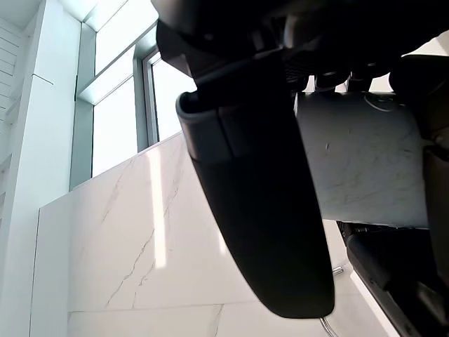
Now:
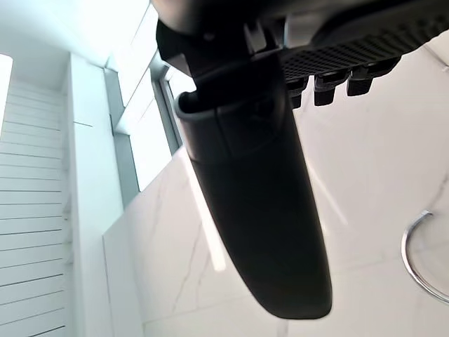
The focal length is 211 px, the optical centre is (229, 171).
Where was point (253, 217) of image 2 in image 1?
on the gripper
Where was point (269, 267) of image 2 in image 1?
on the gripper
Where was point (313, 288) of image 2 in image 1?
on the gripper
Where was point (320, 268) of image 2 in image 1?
on the gripper
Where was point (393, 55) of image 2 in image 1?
on the gripper
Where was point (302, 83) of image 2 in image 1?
on the gripper
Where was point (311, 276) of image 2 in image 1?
on the gripper
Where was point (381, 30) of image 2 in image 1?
on the gripper
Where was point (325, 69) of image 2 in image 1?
on the gripper
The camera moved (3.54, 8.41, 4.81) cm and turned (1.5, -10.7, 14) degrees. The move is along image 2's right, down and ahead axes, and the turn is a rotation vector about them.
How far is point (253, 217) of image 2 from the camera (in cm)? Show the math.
Match in image 1: it moves with the camera, so can't triangulate
Estimated depth ≈ 5.8 cm
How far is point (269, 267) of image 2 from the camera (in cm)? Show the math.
Match in image 1: it moves with the camera, so can't triangulate
Estimated depth ≈ 6.6 cm
